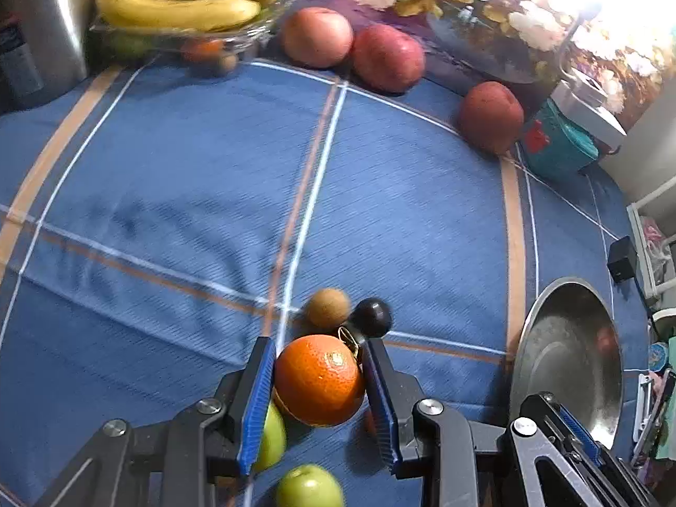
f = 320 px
Is the metal bowl at pixel (571, 359)'s pixel x-coordinate greater than half the image width?
(A) no
(B) yes
B

If a flash went off at the camera, which object would its light reach last, the orange at pixel (319, 381) or the dark fruit at pixel (371, 317)?
(A) the orange
(B) the dark fruit
B

